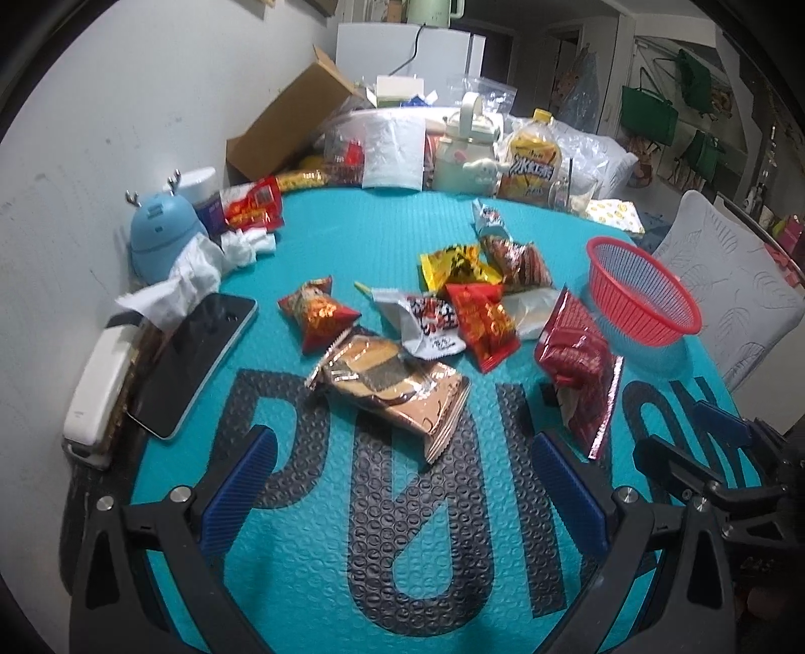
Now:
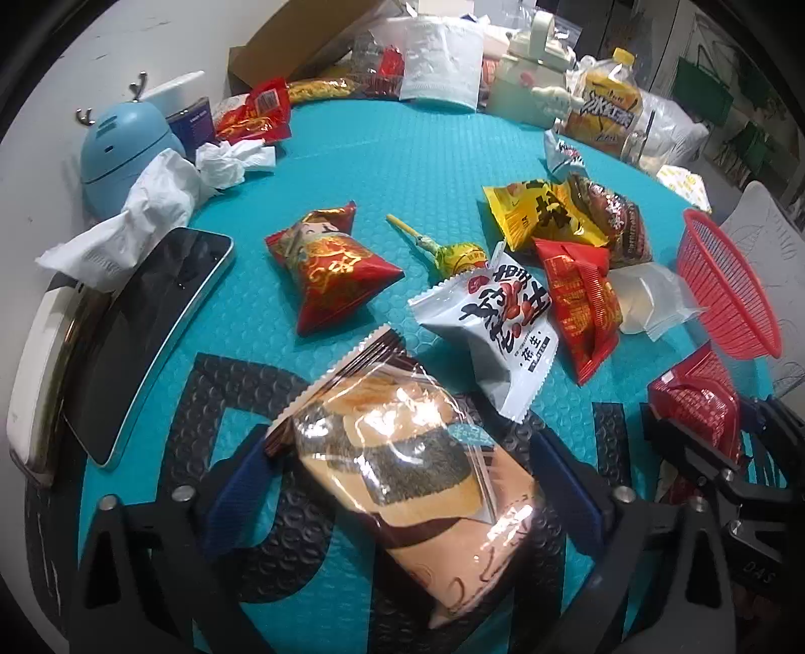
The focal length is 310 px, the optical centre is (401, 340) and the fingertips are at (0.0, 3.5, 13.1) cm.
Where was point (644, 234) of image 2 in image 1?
[540, 267]
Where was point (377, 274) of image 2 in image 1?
[347, 315]
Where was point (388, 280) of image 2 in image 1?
[353, 318]
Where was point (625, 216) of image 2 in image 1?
[520, 258]
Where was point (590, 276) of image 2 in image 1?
[482, 303]
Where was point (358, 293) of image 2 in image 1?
[337, 326]
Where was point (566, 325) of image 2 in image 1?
[469, 335]
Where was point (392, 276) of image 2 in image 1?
[356, 316]
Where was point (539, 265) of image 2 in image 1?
[450, 301]
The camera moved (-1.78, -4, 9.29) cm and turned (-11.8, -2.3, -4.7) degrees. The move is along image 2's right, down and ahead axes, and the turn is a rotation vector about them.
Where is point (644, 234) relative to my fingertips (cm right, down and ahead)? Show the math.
In image 1: (540, 267)
Lens distortion: too large to triangulate
Estimated depth ≈ 16.2 cm
Right of the camera ≈ 17.5 cm
Down from the camera ≈ -7.7 cm
From the fingertips = (right, down, depth) - fingertips = (17.5, -7.7, 16.2) - (0.0, 3.5, 13.1) = (17.5, -11.2, 3.1) cm
Would closing now pinch that exact spot? no
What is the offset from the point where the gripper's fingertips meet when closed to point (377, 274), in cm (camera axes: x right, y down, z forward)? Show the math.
In image 1: (347, 315)
Lens distortion: small
Without the rotation = (347, 315) rotated by (11.8, 2.3, 4.7) degrees = (363, 245)
Disparity in y = 245 - 274 = -29 px
Pixels from centre = 245 - 340 = -95 px
Depth = (focal length · move down - pixels from centre · move ahead) / disparity = (310 · (-4) - (-95) · 9.29) / (-29) = (-1240 - (-882.55)) / (-29) = -357.45 / (-29) = 12.3 cm
Right of the camera = (x - centre x) · depth / focal length = (377 - 401) · 12.3 / 310 = -1.0 cm
Down from the camera = (y - centre y) · depth / focal length = (274 - 340) · 12.3 / 310 = -2.6 cm
From the fingertips = (right, down, depth) - fingertips = (-1.0, -2.6, 12.3) - (0.0, 3.5, 13.1) = (-1.0, -6.1, -0.8) cm
Would closing now pinch that exact spot? no
